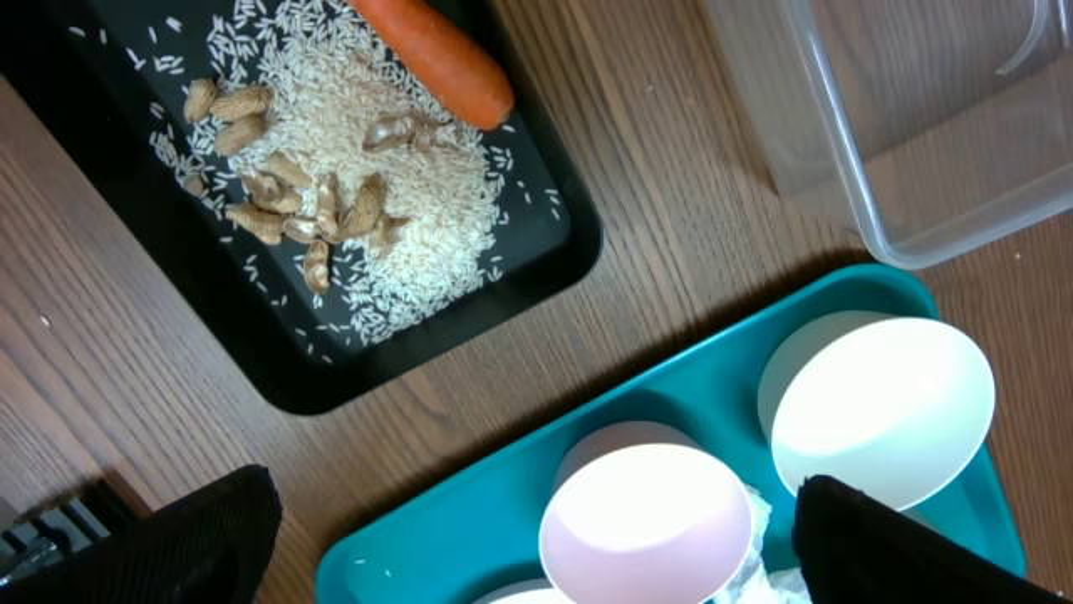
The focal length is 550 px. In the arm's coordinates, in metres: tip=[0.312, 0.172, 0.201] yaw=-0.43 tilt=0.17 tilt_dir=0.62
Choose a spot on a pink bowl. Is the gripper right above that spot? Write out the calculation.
Pink bowl: at (646, 527)
Where the gripper would land: (505, 248)
Offset right in the picture ≈ 0.088 m
Offset up in the picture ≈ -0.183 m
Picture right, in the arm's axes = (cos(yaw), sin(yaw)) = (cos(-0.43), sin(-0.43)) = (0.909, -0.417)
Picture up, in the arm's axes = (-sin(yaw), cos(yaw)) = (0.417, 0.909)
Move = offset right · picture right + offset up · picture up = 0.088 · (0.909, -0.417) + (-0.183) · (0.417, 0.909) = (0.004, -0.203) m
Goal = tip + move = (0.312, 0.172) + (0.004, -0.203) = (0.316, -0.031) m
Distance to move = √(0.004² + (-0.203)²) = 0.203 m
Lined up (within 0.02 m)? 0.203 ≥ 0.02, so no
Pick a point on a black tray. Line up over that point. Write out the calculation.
Black tray: at (72, 74)
Where the gripper would land: (505, 248)
Offset right in the picture ≈ -0.195 m
Offset up in the picture ≈ 0.083 m
Picture right, in the arm's axes = (cos(yaw), sin(yaw)) = (cos(-0.43), sin(-0.43)) = (0.909, -0.417)
Picture up, in the arm's axes = (-sin(yaw), cos(yaw)) = (0.417, 0.909)
Move = offset right · picture right + offset up · picture up = -0.195 · (0.909, -0.417) + 0.083 · (0.417, 0.909) = (-0.143, 0.157) m
Goal = tip + move = (0.312, 0.172) + (-0.143, 0.157) = (0.169, 0.329) m
Distance to move = √((-0.143)² + 0.157²) = 0.212 m
Lined up before the move (within 0.02 m)? 0.212 ≥ 0.02, so no
